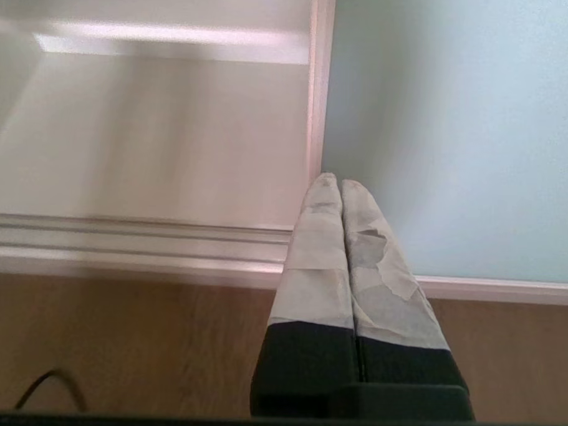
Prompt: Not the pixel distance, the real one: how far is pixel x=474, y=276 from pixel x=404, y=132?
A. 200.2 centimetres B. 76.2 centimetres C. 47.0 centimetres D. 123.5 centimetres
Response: C

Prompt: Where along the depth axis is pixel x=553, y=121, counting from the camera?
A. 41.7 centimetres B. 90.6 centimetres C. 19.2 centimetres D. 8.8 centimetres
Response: A

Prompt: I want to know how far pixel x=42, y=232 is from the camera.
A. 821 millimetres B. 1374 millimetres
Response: A

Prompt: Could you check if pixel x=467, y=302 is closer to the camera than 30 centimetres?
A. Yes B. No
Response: B

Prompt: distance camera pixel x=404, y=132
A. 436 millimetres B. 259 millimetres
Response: A

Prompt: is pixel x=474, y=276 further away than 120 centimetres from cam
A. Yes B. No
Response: B

